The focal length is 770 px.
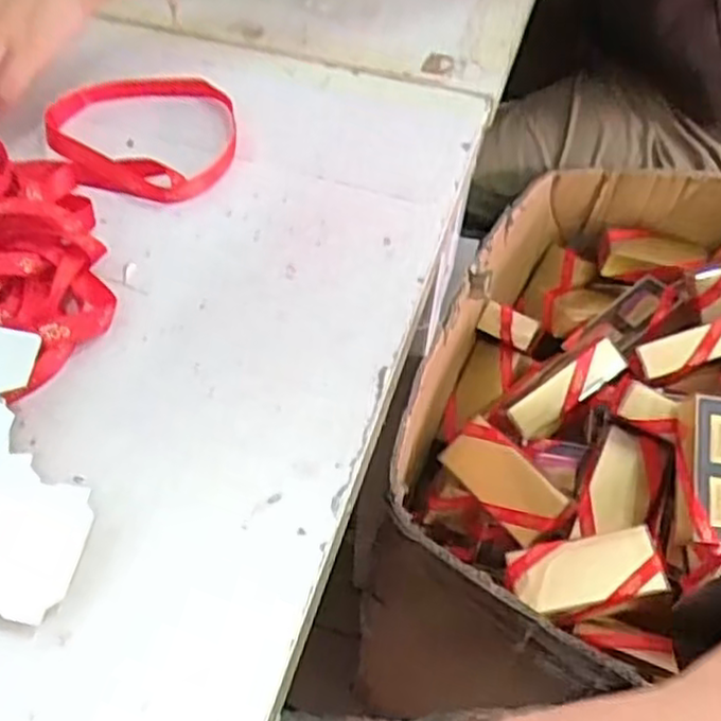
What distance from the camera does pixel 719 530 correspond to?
600 mm

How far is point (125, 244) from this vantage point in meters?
0.408

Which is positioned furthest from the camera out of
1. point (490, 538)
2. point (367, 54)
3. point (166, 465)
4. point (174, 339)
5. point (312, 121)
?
point (490, 538)

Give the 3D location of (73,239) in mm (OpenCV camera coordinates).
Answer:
(-140, -59, 374)

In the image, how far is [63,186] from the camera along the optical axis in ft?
1.368

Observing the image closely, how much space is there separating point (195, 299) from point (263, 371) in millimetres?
60

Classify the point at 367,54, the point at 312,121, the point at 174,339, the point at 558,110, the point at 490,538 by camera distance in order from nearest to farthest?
1. the point at 174,339
2. the point at 312,121
3. the point at 367,54
4. the point at 490,538
5. the point at 558,110

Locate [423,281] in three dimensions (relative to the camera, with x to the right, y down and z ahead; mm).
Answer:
(33, -41, 399)

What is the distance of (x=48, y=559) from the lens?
285mm

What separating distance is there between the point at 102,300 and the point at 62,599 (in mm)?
150

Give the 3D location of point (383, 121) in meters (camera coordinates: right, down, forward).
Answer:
(0.014, -0.149, 0.479)

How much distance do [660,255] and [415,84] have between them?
0.467 m

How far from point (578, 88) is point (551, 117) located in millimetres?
49

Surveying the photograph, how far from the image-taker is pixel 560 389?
0.684 m

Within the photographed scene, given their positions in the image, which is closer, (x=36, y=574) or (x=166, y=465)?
(x=36, y=574)

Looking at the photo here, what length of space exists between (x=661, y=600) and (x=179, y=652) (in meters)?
0.445

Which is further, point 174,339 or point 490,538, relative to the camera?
point 490,538

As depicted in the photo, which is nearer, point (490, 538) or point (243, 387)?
point (243, 387)

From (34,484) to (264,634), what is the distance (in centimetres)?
10.8

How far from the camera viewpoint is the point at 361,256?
1.348 ft

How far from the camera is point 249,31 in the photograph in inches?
21.65

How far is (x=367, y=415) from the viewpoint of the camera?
34.5 centimetres

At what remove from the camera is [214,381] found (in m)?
0.350
